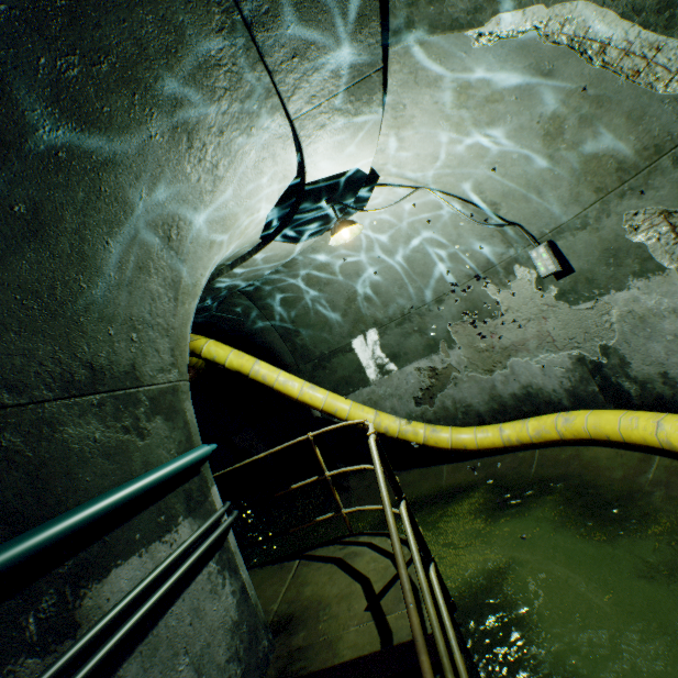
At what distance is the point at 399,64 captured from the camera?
2856mm

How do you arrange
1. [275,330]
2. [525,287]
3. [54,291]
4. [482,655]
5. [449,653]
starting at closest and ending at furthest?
[54,291], [449,653], [482,655], [525,287], [275,330]

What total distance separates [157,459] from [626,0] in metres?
4.21

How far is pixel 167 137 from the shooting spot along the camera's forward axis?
2.23 m

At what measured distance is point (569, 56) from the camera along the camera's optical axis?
263 cm

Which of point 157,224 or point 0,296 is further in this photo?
point 157,224

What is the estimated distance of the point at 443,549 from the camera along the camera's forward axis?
482cm

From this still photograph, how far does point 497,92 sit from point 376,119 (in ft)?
3.57

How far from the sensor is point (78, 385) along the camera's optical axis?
1992 mm

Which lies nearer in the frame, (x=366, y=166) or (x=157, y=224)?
(x=157, y=224)

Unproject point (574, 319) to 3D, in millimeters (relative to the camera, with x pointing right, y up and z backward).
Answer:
(3115, 266, -4702)

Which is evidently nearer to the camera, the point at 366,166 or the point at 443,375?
the point at 366,166

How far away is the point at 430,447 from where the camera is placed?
6.37m

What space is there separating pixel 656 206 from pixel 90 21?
4.28 m

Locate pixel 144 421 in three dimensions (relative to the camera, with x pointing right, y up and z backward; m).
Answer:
(-1.35, -0.57, -2.42)

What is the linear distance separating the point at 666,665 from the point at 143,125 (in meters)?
4.89

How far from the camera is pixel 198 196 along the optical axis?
9.02ft

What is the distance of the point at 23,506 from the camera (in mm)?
1570

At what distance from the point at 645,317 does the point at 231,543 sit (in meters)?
4.68

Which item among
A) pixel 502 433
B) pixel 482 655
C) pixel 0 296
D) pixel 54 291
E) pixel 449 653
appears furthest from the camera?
pixel 502 433

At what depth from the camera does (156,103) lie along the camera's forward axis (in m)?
2.04

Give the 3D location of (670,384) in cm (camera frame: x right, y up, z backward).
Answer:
(364, -49, -391)

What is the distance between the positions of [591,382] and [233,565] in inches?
192
